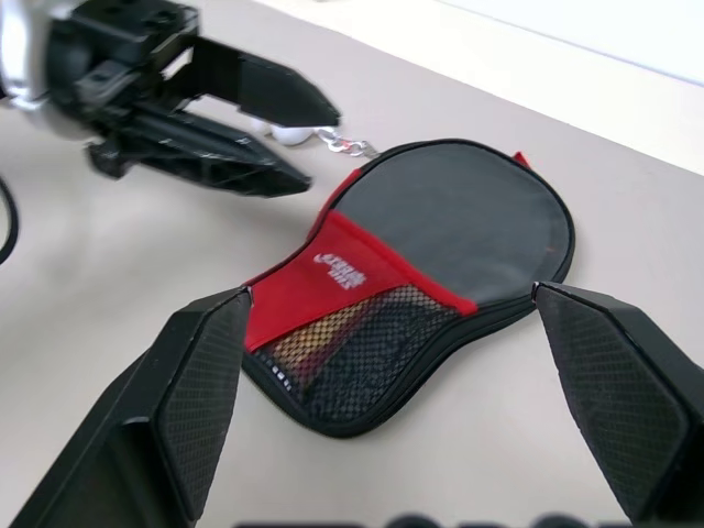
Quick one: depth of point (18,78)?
About 0.174 meters from the camera.
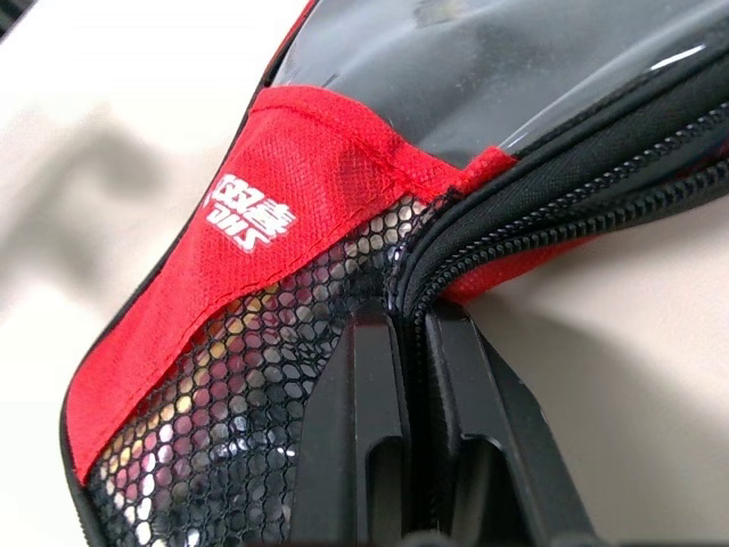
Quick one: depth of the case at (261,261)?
About 0.103 meters from the camera.
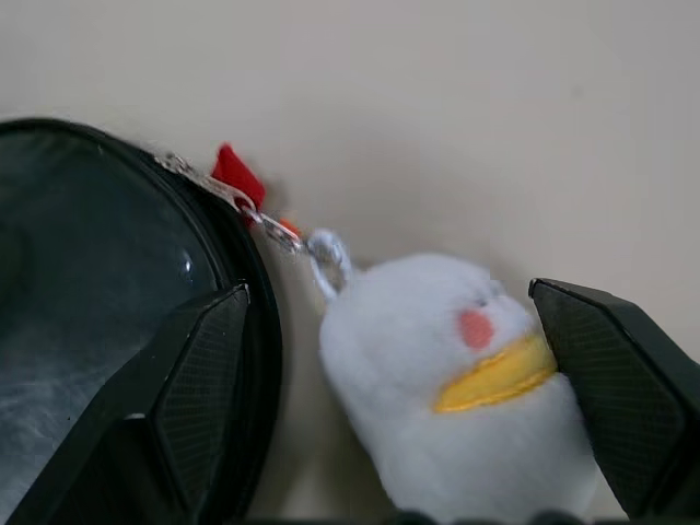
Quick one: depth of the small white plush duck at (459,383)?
About 0.084 meters from the camera.
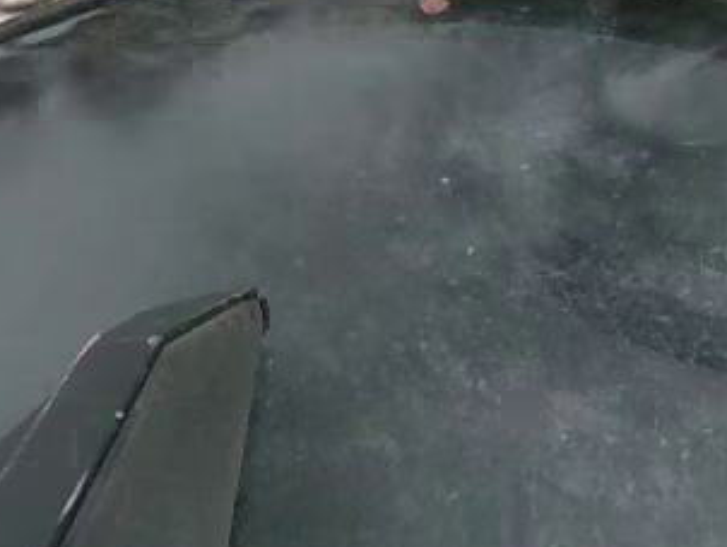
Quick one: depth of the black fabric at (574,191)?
About 0.117 meters from the camera.
